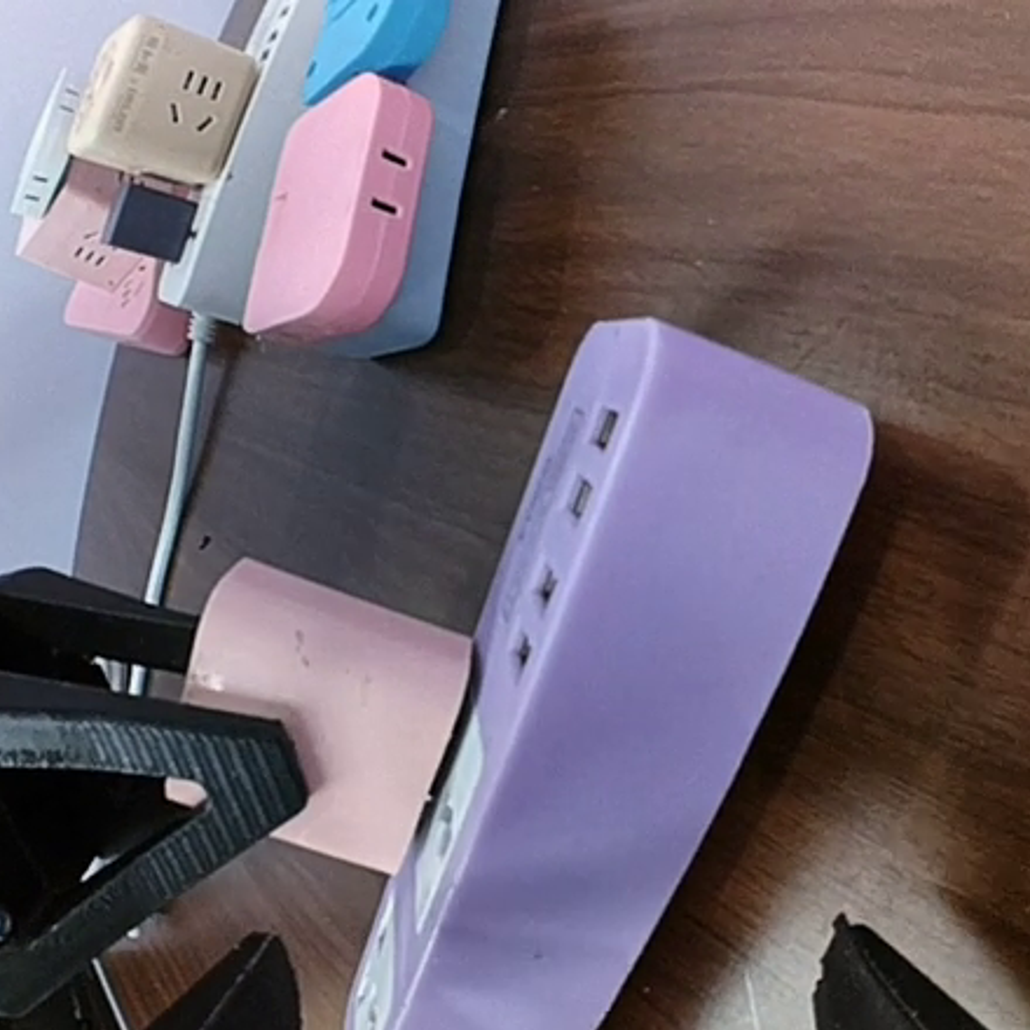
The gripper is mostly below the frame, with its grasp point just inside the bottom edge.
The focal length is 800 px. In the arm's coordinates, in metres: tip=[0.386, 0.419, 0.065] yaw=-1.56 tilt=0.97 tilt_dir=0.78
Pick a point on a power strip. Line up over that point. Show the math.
Power strip: pixel (698, 481)
Going straight down, the gripper lands at: (638, 956)
Error right in the image ≈ 0.025 m
Error up in the image ≈ 0.061 m
Image right, in the arm's axes = (cos(yaw), sin(yaw)) = (cos(-1.56), sin(-1.56)) = (0.011, -1.000)
Image up, in the arm's axes = (-sin(yaw), cos(yaw)) = (1.000, 0.011)
Move = error right · image right + error up · image up = 0.025 · (0.011, -1.000) + 0.061 · (1.000, 0.011) = (0.061, -0.024) m
New position = tip + move = (0.386, 0.419) + (0.061, -0.024) = (0.447, 0.395) m
Distance to move = √(0.061² + (-0.024)²) = 0.066 m
Lined up before the move (within 0.02 m)? 0.066 ≥ 0.02, so no
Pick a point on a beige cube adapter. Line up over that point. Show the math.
Beige cube adapter: pixel (167, 99)
Going straight down, the gripper lands at: (638, 956)
Error right in the image ≈ -0.166 m
Error up in the image ≈ 0.257 m
Image right, in the arm's axes = (cos(yaw), sin(yaw)) = (cos(-1.56), sin(-1.56)) = (0.011, -1.000)
Image up, in the arm's axes = (-sin(yaw), cos(yaw)) = (1.000, 0.011)
Move = error right · image right + error up · image up = -0.166 · (0.011, -1.000) + 0.257 · (1.000, 0.011) = (0.255, 0.169) m
New position = tip + move = (0.386, 0.419) + (0.255, 0.169) = (0.641, 0.588) m
Distance to move = √(0.255² + 0.169²) = 0.306 m
Lined up before the move (within 0.02 m)? 0.306 ≥ 0.02, so no
